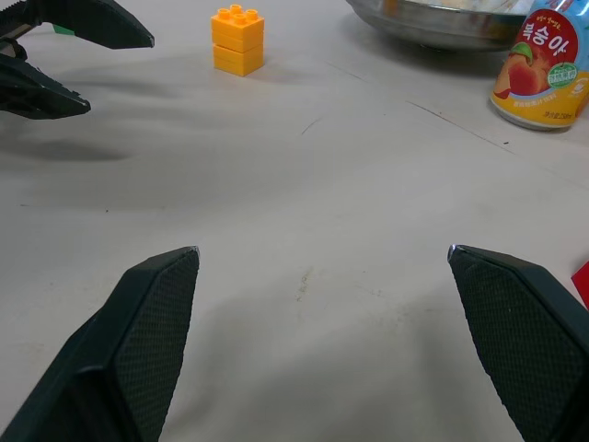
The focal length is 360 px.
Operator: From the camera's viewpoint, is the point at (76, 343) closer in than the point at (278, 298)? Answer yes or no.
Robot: Yes.
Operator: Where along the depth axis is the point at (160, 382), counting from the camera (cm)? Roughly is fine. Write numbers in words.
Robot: Seven centimetres.
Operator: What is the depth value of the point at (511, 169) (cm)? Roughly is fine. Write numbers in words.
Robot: Twenty-three centimetres.
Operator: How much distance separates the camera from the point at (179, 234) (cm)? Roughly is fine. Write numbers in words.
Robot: Seventeen centimetres.
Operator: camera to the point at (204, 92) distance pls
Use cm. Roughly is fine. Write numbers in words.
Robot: Twenty-eight centimetres.
